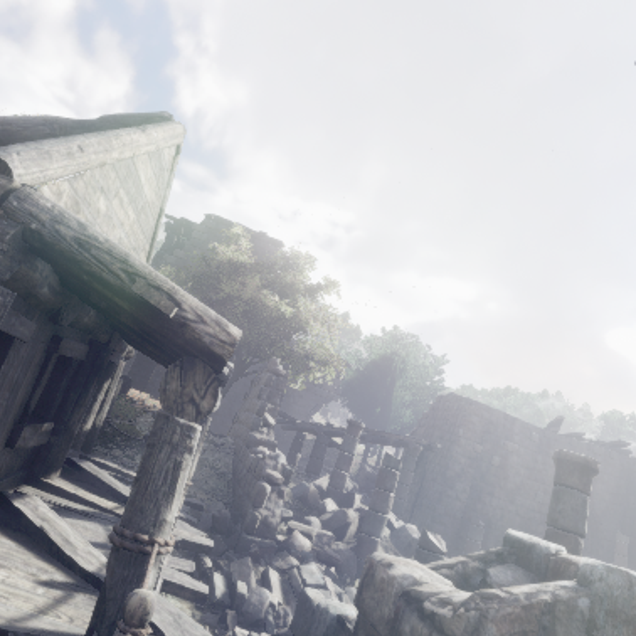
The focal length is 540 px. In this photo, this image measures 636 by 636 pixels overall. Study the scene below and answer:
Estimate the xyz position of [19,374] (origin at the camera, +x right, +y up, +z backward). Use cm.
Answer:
(-349, -60, -729)

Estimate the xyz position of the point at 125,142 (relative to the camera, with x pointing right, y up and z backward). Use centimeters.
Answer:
(-258, 245, -760)

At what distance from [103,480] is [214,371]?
20.4 feet

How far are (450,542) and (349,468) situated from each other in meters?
9.66

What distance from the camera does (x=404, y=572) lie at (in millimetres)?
3912

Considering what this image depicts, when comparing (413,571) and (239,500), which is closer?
(413,571)

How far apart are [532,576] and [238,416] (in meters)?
17.0

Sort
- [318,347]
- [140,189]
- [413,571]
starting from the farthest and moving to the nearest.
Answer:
[318,347], [140,189], [413,571]

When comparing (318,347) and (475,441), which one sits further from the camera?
(475,441)

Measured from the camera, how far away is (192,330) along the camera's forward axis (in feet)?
17.5

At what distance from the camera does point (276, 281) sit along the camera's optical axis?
2095 centimetres

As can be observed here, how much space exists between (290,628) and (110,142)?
615cm

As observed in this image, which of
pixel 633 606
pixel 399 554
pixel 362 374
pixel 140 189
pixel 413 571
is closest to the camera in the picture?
pixel 633 606

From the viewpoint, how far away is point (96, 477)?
36.0 ft

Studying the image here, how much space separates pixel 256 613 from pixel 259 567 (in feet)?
4.64

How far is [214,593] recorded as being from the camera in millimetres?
9926

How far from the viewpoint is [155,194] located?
1038 cm

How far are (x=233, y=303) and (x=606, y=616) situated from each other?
1819 centimetres

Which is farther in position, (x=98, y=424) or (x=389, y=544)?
(x=389, y=544)

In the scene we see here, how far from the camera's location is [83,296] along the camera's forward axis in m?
7.13

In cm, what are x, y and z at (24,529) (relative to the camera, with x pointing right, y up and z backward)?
(-317, -227, -701)

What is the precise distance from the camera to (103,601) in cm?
502

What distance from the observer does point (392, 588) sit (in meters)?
3.91
